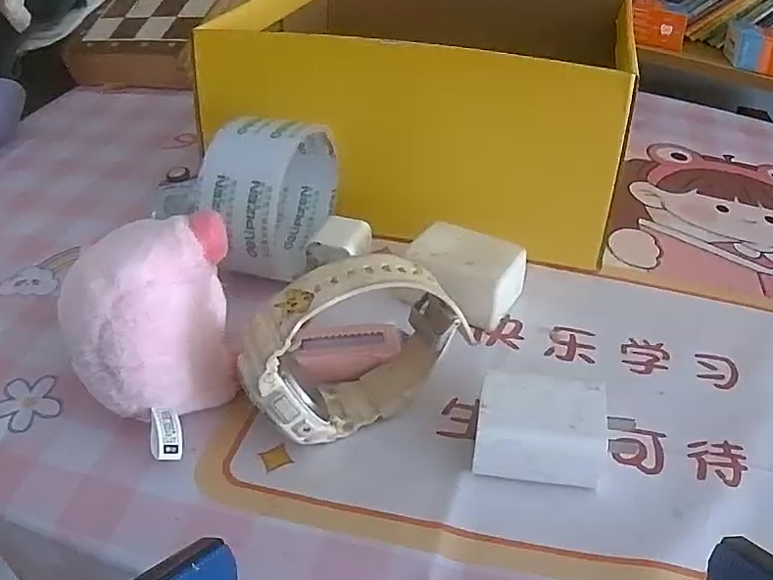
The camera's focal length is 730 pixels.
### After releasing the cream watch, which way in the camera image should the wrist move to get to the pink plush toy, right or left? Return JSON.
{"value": "left"}

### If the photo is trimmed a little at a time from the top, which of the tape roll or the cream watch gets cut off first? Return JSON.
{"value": "the tape roll"}

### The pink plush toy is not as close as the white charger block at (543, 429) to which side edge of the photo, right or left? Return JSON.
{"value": "right"}

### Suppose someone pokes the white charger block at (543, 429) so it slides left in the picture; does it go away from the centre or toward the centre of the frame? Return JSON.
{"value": "toward the centre"}

